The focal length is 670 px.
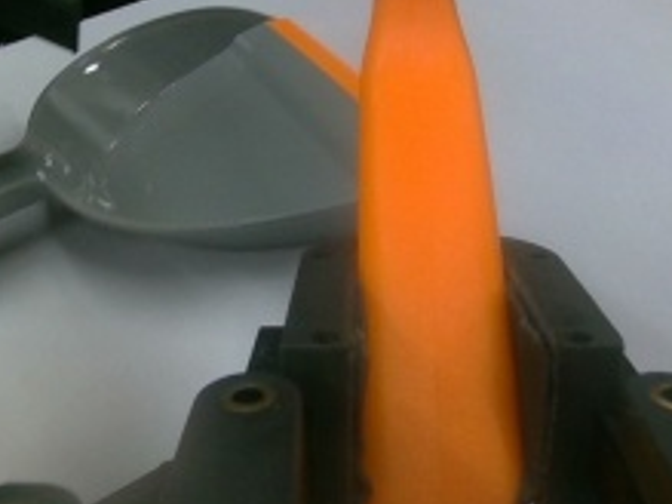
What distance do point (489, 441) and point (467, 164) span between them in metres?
0.04

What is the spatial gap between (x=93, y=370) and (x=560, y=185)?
186mm

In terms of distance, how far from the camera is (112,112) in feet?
1.04

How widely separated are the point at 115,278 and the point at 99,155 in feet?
0.22

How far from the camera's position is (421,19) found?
0.338ft

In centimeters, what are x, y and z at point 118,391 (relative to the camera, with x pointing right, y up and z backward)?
(-7.2, -4.7, -22.5)

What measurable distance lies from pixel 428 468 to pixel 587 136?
0.764 feet

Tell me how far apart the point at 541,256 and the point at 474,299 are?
0.054 feet

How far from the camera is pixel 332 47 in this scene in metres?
0.36

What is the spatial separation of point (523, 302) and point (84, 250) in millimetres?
229

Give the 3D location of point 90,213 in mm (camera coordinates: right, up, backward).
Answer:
(-86, 14, -239)

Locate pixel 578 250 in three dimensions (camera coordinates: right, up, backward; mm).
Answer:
(87, 1, -236)

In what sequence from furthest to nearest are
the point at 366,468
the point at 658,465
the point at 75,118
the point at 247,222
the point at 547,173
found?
the point at 75,118, the point at 547,173, the point at 247,222, the point at 366,468, the point at 658,465

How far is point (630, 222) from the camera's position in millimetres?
241

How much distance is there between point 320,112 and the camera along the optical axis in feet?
1.01

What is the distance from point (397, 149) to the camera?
0.309ft

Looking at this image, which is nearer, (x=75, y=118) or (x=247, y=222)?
(x=247, y=222)

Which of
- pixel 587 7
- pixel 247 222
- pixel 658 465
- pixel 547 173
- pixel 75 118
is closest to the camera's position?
pixel 658 465

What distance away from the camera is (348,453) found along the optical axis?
7.6 cm

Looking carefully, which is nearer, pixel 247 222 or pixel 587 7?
pixel 247 222

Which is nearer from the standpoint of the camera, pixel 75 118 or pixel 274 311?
pixel 274 311

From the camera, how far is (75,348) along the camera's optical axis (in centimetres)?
24.1

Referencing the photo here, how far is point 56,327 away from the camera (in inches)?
9.82
